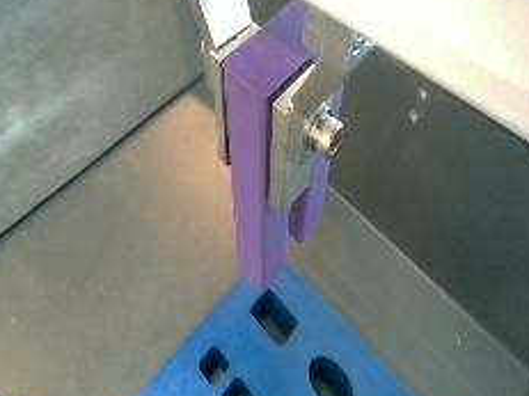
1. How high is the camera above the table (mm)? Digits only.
381
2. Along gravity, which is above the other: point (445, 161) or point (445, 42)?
point (445, 42)
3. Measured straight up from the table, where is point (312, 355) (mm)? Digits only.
50
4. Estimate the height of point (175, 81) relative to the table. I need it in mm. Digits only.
0
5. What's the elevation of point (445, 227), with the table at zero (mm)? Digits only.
59
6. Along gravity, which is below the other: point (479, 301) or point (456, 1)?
point (479, 301)
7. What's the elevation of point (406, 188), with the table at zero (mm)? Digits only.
64
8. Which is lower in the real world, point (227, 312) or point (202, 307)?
point (202, 307)
